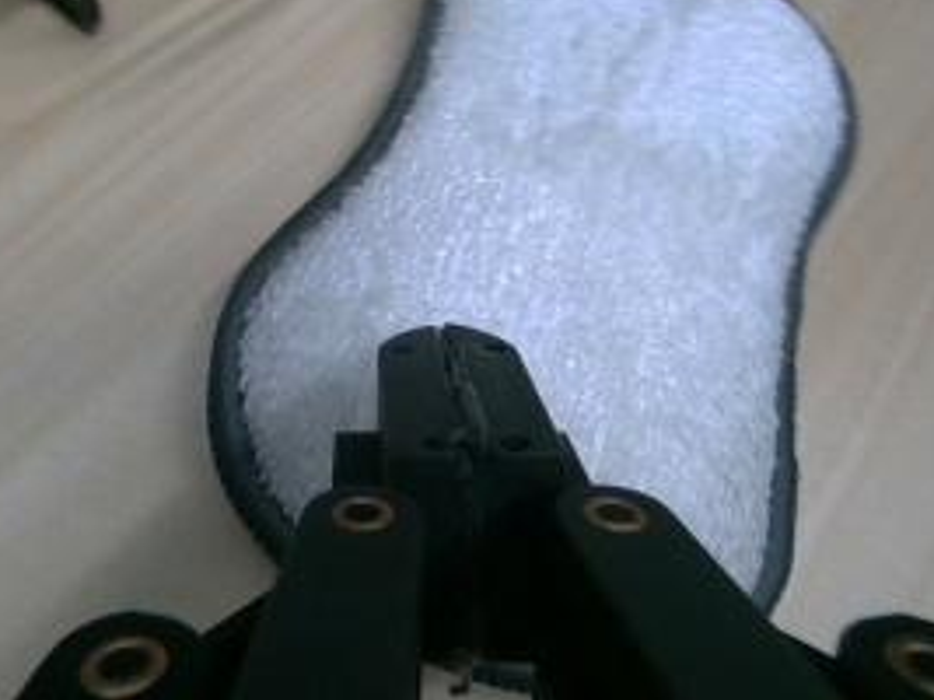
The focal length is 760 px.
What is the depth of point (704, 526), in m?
0.117
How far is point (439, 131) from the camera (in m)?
0.158
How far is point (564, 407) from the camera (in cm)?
11.9
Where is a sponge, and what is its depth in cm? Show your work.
Position in the image: (571, 204)
Edges: (298, 211), (799, 287)
Apparent size = √((799 - 298)² + (287 - 211)²) = 507 px
Actual size ≈ 10.2 cm
Depth = focal length × actual size / apparent size = 760 × 10.2 / 507 = 15.3 cm
